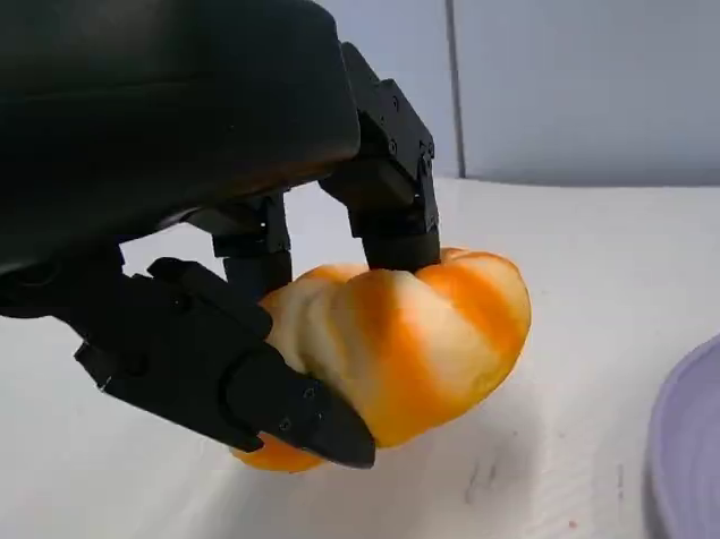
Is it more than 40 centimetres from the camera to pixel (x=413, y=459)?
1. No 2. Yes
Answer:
1. No
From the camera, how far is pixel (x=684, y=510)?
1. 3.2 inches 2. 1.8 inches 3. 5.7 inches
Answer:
3. 5.7 inches
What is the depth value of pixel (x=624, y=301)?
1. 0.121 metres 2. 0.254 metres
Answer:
2. 0.254 metres
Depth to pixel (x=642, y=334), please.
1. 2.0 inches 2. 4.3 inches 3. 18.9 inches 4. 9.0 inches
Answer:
4. 9.0 inches
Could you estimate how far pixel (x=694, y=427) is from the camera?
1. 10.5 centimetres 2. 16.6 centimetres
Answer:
2. 16.6 centimetres
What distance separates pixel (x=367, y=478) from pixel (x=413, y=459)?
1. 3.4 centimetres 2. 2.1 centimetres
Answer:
2. 2.1 centimetres
